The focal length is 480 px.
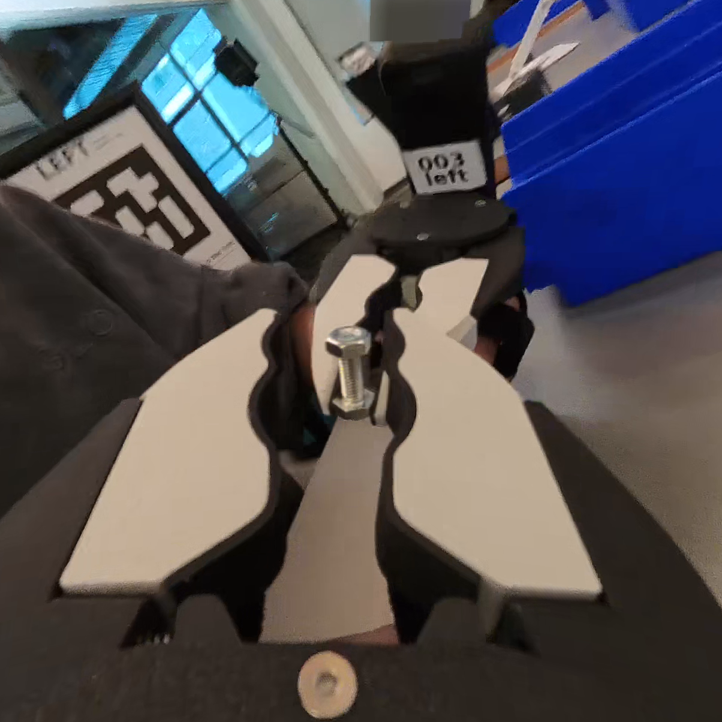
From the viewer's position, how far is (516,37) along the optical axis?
1.679 meters

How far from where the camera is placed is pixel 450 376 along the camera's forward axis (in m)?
0.101

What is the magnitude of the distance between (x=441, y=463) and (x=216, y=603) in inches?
1.58

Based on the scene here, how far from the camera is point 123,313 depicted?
0.392m

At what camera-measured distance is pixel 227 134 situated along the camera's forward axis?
4769mm

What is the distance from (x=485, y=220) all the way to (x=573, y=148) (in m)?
0.288

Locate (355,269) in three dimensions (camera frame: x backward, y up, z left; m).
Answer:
(-0.228, 0.044, 0.003)

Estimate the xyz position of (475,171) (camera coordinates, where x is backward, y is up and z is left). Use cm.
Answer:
(-24.8, 9.7, -5.8)

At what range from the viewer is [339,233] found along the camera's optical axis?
15.908ft

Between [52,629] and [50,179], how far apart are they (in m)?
0.694

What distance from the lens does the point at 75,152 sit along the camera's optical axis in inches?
23.74

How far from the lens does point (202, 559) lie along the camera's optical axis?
0.065 meters

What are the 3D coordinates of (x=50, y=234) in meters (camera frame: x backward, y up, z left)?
(-0.387, 0.106, 0.259)

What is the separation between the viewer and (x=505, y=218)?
23.2 cm

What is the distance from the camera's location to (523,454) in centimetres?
8.4
